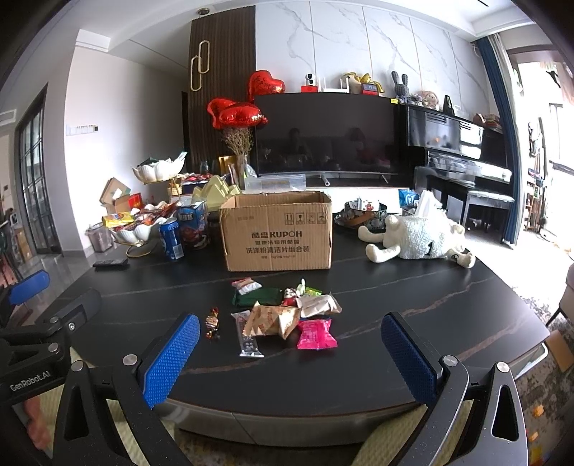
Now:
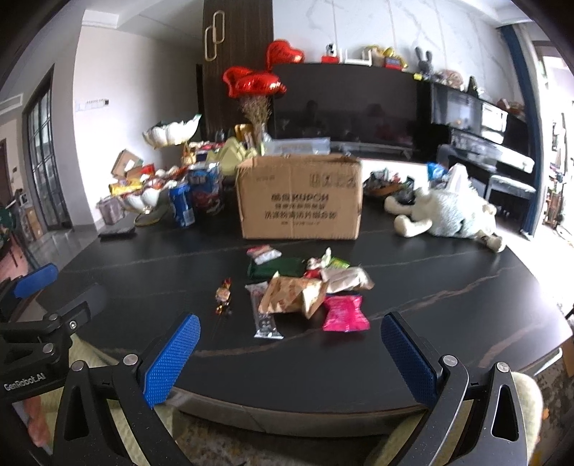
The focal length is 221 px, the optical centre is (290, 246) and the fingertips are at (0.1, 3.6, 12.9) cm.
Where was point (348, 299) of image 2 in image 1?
[318, 322]
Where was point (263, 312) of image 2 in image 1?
[246, 335]
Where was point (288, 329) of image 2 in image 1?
[268, 349]
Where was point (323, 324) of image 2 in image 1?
[297, 344]
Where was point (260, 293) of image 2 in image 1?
[244, 320]
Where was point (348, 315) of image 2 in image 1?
[318, 335]
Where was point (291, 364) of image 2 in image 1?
[272, 377]
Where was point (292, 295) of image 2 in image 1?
[270, 321]
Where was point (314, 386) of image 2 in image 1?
[292, 395]
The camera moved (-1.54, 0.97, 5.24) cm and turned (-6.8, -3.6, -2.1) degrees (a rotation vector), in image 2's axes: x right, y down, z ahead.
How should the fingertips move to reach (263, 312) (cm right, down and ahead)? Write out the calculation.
Match in image 1: (246, 335)
Lens distortion: small
Without the rotation = (246, 335) rotated by (6.8, 3.6, 2.1) degrees = (259, 304)
Parallax in y = 304 - 312 = -8 px, too small to triangulate
Depth: about 27.1 cm
Right of the camera: about -3.5 cm
Down from the camera: about 8.3 cm
From the fingertips = (right, down, depth) - fingertips = (-3.5, 8.3, 27.1) - (0.1, 3.6, 12.9) = (-3.6, 4.7, 14.2) cm
Between the fingers? no
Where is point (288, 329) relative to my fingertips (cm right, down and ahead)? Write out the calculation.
Match in image 1: (268, 349)
Lens distortion: too large to triangulate
Depth: about 26.5 cm
Right of the camera: about -0.3 cm
Down from the camera: about 10.4 cm
From the fingertips = (right, down, depth) - fingertips = (-0.3, 10.4, 26.5) - (0.1, 3.6, 12.9) = (-0.4, 6.8, 13.6) cm
Between the fingers? no
